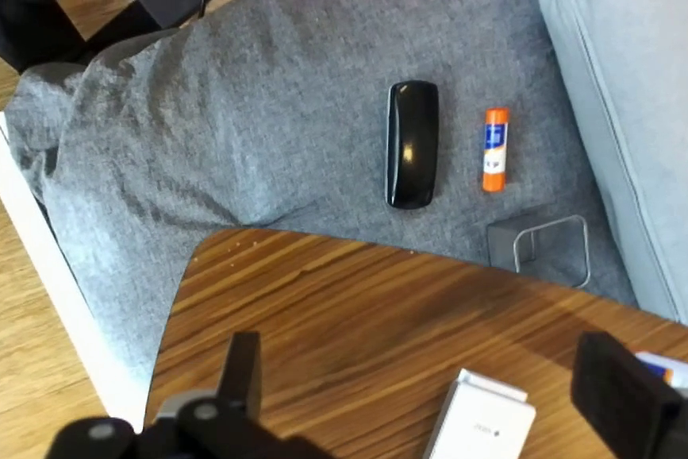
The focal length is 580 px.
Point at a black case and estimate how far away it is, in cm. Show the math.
Location: (413, 143)
Edge pixels: (410, 209), (414, 80)
Apparent span = sqrt((414 - 410)^2 + (209 - 80)^2) = 129 px
True span ≈ 16.0 cm
Depth = focal length * true span / apparent span = 580 * 16.0 / 129 = 71.9 cm
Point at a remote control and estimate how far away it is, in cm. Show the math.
Location: (484, 432)
Edge pixels: (437, 421), (521, 454)
Apparent span = sqrt((521 - 437)^2 + (454 - 421)^2) = 90 px
True span ≈ 4.6 cm
Depth = focal length * true span / apparent span = 580 * 4.6 / 90 = 29.6 cm
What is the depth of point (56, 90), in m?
0.783
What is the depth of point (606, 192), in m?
0.751
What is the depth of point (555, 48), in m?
0.719
